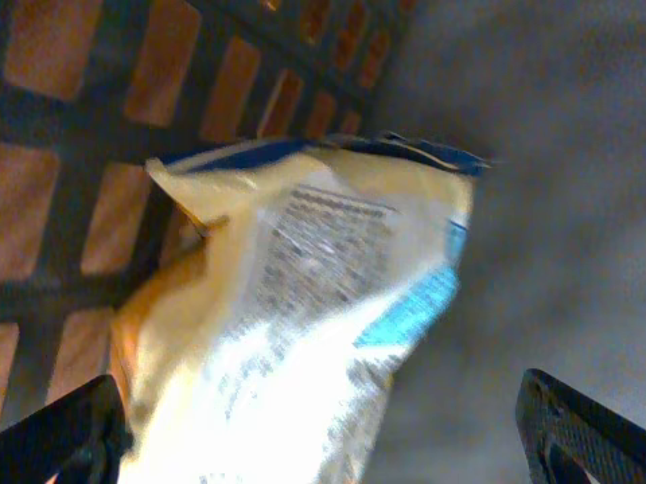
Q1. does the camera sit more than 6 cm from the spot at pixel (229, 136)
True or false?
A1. True

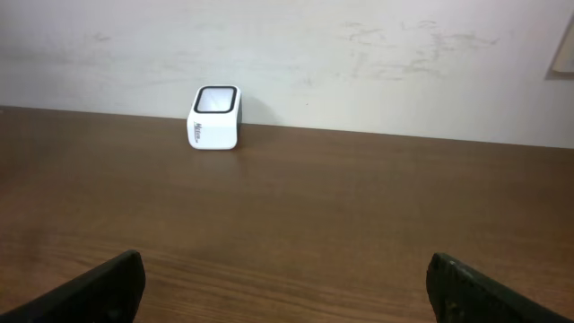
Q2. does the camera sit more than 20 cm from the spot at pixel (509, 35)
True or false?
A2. True

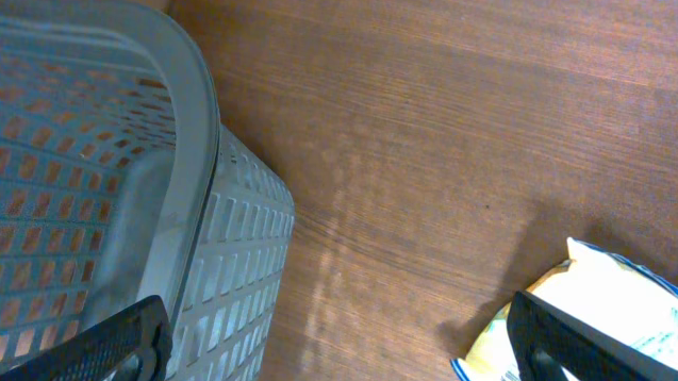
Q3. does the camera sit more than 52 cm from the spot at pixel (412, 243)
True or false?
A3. False

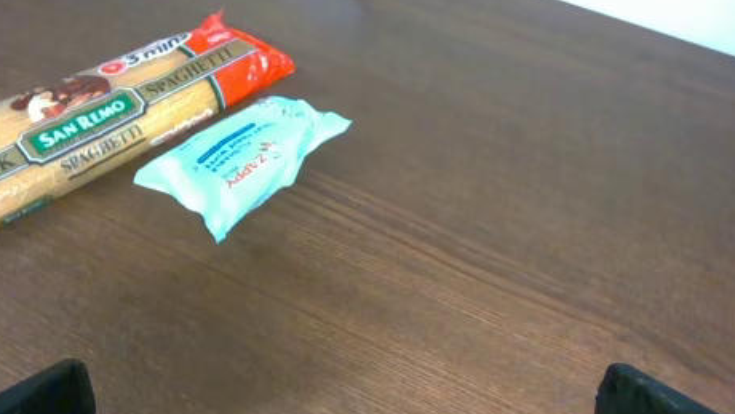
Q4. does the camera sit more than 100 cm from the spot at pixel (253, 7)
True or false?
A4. False

